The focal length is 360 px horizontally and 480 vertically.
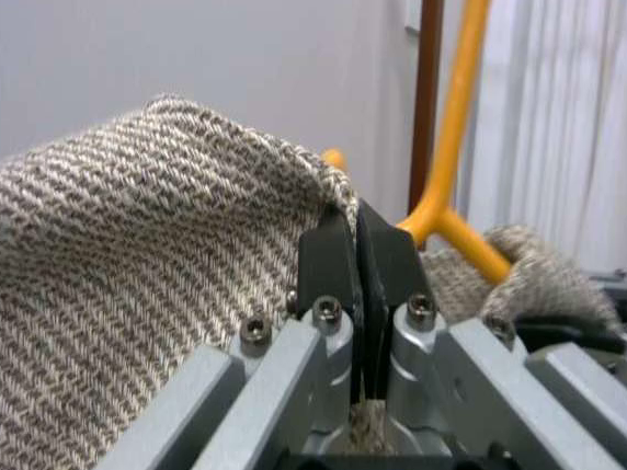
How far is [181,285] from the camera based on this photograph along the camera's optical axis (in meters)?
0.144

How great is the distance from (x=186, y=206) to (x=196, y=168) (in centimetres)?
1.2

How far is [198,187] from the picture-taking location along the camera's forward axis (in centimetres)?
13.9

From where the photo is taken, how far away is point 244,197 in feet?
0.474

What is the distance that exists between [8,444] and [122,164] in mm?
91

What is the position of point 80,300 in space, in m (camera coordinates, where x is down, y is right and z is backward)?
(0.019, -0.092, -0.138)

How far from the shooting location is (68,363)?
0.452 feet

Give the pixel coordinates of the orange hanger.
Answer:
[454, 136]

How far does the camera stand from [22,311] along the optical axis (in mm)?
135

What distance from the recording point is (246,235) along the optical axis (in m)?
0.147

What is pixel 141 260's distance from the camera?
14.0 centimetres

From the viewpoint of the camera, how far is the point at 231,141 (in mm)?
141

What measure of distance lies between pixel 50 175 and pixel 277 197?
0.084 m

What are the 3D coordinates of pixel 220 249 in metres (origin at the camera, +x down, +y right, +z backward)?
(0.004, -0.039, -0.146)

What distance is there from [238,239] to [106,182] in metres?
0.051
